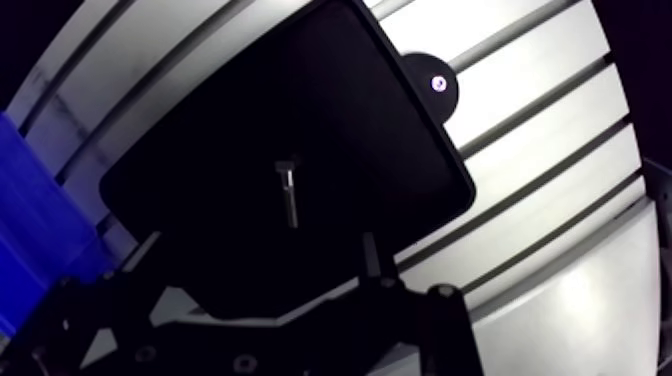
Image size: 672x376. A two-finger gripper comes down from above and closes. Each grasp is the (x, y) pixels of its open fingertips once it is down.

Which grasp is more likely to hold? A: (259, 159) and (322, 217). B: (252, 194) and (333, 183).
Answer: B

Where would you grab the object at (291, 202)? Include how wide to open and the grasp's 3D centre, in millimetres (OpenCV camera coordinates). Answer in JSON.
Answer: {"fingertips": [[266, 190], [315, 189]], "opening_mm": 29, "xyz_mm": [-24, -5, 228]}

